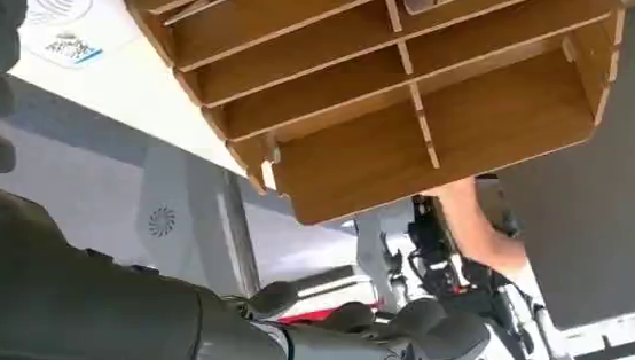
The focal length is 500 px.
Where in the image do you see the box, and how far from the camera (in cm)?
[405, 57], 24.2 cm

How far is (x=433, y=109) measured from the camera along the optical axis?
323 mm

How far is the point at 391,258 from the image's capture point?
7.905 feet

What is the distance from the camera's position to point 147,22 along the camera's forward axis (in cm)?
21.4

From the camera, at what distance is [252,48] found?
0.250m

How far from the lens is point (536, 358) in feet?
6.832

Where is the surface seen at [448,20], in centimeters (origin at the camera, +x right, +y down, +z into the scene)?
(6.1, -7.4, 22.6)

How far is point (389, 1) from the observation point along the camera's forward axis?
0.217 m

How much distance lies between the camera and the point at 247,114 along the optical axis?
27.3cm

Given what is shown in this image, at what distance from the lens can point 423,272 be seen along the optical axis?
2.330m
